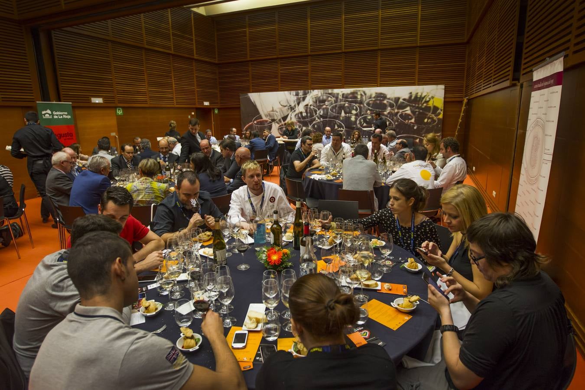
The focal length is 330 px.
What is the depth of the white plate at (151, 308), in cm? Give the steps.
Edges: (144, 315), (159, 302)
Actual span ≈ 11.9 cm
Span in the image = sqrt((159 - 144)^2 + (315 - 302)^2) = 20 px
Distance = focal length * actual span / span in the image = 330 * 11.9 / 20 = 196.3 cm
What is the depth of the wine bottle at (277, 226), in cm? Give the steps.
Edges: (276, 210), (276, 246)
Actual span ≈ 31.4 cm
Span in the image = 246 - 210 = 36 px
Distance = focal length * actual span / span in the image = 330 * 31.4 / 36 = 287.8 cm
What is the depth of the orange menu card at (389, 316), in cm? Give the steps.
Edges: (367, 302), (407, 321)
Actual span ≈ 25.7 cm
Span in the image = sqrt((407 - 367)^2 + (321 - 302)^2) = 44 px
Distance = focal length * actual span / span in the image = 330 * 25.7 / 44 = 192.8 cm
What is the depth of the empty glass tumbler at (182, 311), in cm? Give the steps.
Edges: (183, 298), (183, 327)
Actual span ≈ 15.7 cm
Span in the image = 327 - 298 = 29 px
Distance = focal length * actual span / span in the image = 330 * 15.7 / 29 = 178.7 cm
